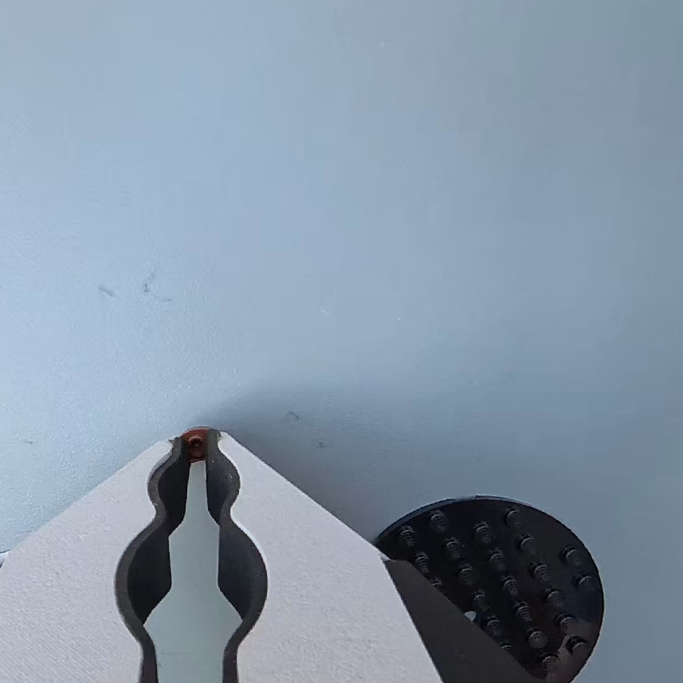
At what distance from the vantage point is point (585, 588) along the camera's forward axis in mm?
166

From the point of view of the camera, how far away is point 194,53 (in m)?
0.15

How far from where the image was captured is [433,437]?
161mm

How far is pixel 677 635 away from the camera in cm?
17.3

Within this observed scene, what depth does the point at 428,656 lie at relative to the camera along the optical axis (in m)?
0.08

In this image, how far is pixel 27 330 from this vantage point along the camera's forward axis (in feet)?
0.48

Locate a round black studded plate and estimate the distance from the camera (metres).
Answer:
(504, 588), 0.163 metres

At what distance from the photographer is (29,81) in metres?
0.14

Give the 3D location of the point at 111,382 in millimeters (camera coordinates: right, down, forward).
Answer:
(-56, 10, 149)

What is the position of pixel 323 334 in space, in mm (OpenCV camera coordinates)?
(-6, 0, 156)

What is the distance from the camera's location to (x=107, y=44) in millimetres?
147
